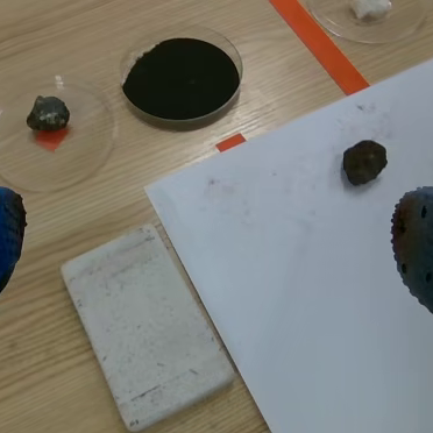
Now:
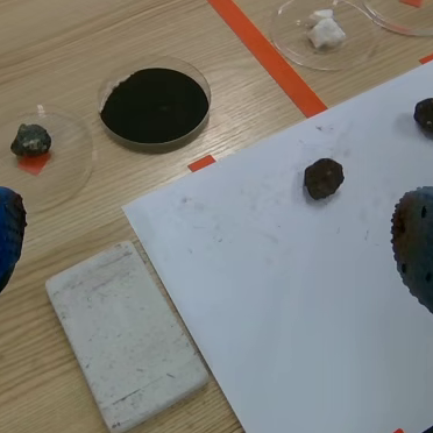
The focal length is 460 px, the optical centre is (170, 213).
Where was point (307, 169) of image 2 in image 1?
[347, 151]
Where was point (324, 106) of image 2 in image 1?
[365, 83]
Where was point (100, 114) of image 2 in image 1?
[122, 87]
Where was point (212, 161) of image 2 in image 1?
[242, 140]
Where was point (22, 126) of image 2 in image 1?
[39, 98]
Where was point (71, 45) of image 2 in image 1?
[92, 12]
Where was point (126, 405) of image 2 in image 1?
[145, 402]
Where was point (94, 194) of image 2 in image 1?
[115, 173]
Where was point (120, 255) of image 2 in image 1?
[141, 240]
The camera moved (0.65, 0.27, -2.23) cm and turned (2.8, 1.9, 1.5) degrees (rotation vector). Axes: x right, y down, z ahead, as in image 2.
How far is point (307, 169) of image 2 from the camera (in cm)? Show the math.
In image 1: (347, 151)
Lens distortion: small
Without the rotation = (347, 151) rotated by (-2.8, -1.9, -1.5) degrees = (327, 170)
Shift in x = 327 − 307 = 20 px
Pixels from centre = 327 − 170 = 157 px
Depth = (focal length × move right − pixels from centre × move ahead) / shift = (460 × 0.65 − 157 × (-2.23)) / 20 = (299 − (-350.11)) / 20 = 649.11 / 20 = 32.5 cm
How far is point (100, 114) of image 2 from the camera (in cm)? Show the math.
In image 1: (122, 87)
Lens distortion: small
Without the rotation = (122, 87) rotated by (-2.8, -1.9, -1.5) degrees = (104, 112)
Shift in x = 104 − 100 = 4 px, too small to triangulate
Depth ≈ 36.0 cm
